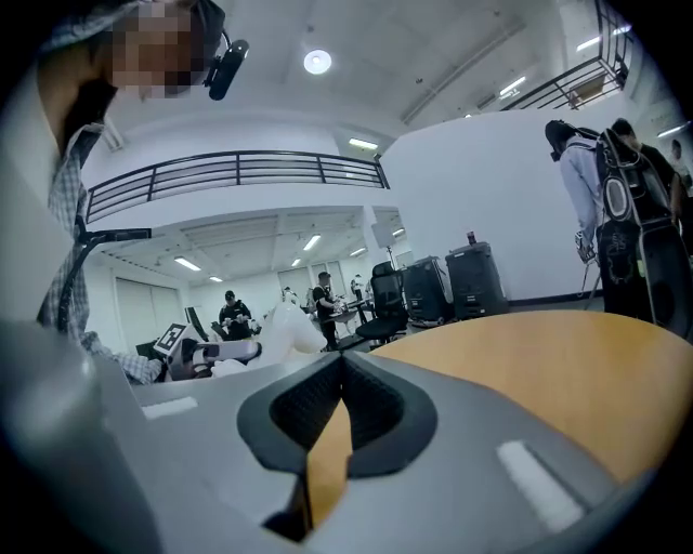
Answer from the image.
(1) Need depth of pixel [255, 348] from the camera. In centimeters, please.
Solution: ~19.4 cm.
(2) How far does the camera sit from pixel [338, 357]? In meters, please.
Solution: ~0.097 m.
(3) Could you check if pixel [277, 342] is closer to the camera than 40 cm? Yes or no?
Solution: Yes.
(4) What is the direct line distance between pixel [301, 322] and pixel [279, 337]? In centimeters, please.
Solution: ~3.2 cm.
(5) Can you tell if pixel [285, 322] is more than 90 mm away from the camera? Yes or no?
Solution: Yes.
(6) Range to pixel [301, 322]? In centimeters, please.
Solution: ~19.7 cm.
